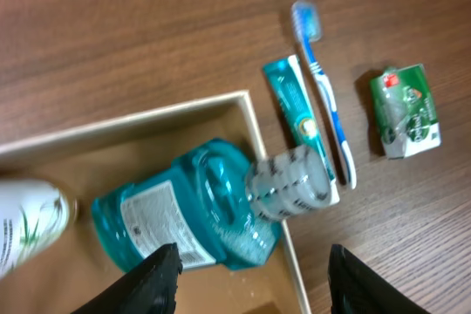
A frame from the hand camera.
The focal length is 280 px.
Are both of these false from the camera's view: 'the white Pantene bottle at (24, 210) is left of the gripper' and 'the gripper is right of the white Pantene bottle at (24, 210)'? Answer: no
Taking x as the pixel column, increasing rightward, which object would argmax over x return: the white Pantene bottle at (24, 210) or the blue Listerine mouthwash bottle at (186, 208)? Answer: the blue Listerine mouthwash bottle
